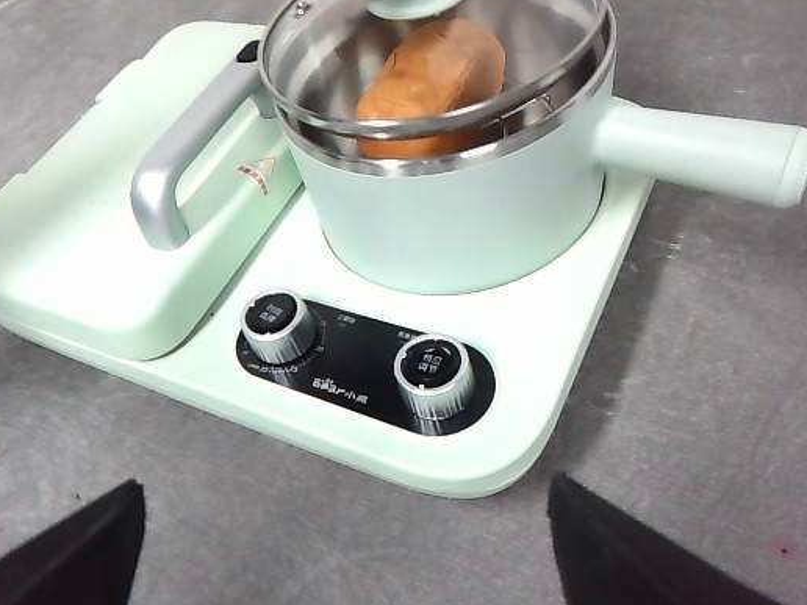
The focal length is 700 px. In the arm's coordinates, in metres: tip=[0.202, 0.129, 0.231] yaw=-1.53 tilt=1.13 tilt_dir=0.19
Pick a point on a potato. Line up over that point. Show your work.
Potato: pixel (435, 69)
Where the gripper would land: below the picture
Offset right in the picture ≈ 0.024 m
Offset up in the picture ≈ 0.240 m
Picture right, in the arm's axes = (cos(yaw), sin(yaw)) = (cos(-1.53), sin(-1.53)) = (0.041, -0.999)
Picture up, in the arm's axes = (-sin(yaw), cos(yaw)) = (0.999, 0.041)
Move = offset right × picture right + offset up × picture up = 0.024 × (0.041, -0.999) + 0.240 × (0.999, 0.041) = (0.241, -0.014) m
Goal = tip + move = (0.202, 0.129) + (0.241, -0.014) = (0.443, 0.115) m
Distance to move = √(0.241² + (-0.014)²) = 0.241 m
Lined up before the move (within 0.02 m)? 0.241 ≥ 0.02, so no
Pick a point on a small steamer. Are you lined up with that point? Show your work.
Small steamer: pixel (459, 194)
Where the gripper would land: below the picture
Offset right in the picture ≈ 0.024 m
Offset up in the picture ≈ 0.182 m
Picture right, in the arm's axes = (cos(yaw), sin(yaw)) = (cos(-1.53), sin(-1.53)) = (0.041, -0.999)
Picture up, in the arm's axes = (-sin(yaw), cos(yaw)) = (0.999, 0.041)
Move = offset right × picture right + offset up × picture up = 0.024 × (0.041, -0.999) + 0.182 × (0.999, 0.041) = (0.183, -0.017) m
Goal = tip + move = (0.202, 0.129) + (0.183, -0.017) = (0.385, 0.112) m
Distance to move = √(0.183² + (-0.017)²) = 0.184 m
Lined up (within 0.02 m)? 0.184 ≥ 0.02, so no
